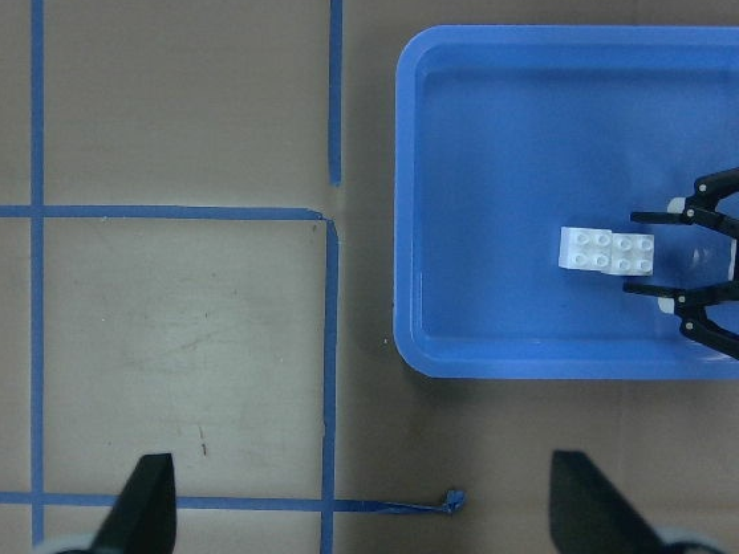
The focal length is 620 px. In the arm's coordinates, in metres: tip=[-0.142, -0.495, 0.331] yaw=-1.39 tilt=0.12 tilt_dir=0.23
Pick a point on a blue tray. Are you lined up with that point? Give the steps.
Blue tray: pixel (536, 129)
Spot straight below the gripper: (339, 309)
Error right in the image ≈ 0.160 m
Error up in the image ≈ 0.143 m
Image right, in the arm's axes = (cos(yaw), sin(yaw)) = (cos(-1.39), sin(-1.39)) = (0.180, -0.984)
Image up, in the arm's axes = (-sin(yaw), cos(yaw)) = (0.984, 0.180)
Move = error right * image right + error up * image up = 0.160 * (0.180, -0.984) + 0.143 * (0.984, 0.180) = (0.170, -0.132) m
Goal = tip + move = (-0.142, -0.495) + (0.170, -0.132) = (0.028, -0.627) m
Distance to move = sqrt(0.170^2 + (-0.132)^2) = 0.215 m
Lined up (within 0.02 m)? 0.215 >= 0.02, so no
